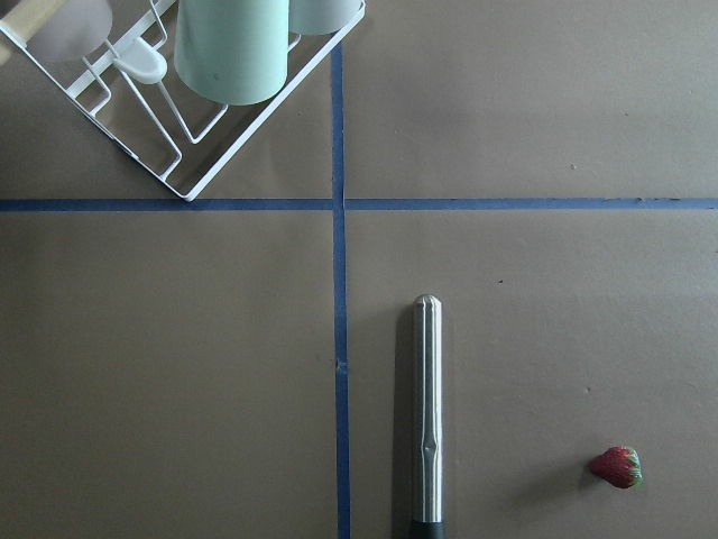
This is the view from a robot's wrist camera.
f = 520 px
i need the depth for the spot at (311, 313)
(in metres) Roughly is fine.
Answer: ~0.42 m.
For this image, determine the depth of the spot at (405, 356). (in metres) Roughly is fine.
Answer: ~0.43 m.
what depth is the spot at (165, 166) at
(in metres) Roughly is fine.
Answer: ~0.43 m.
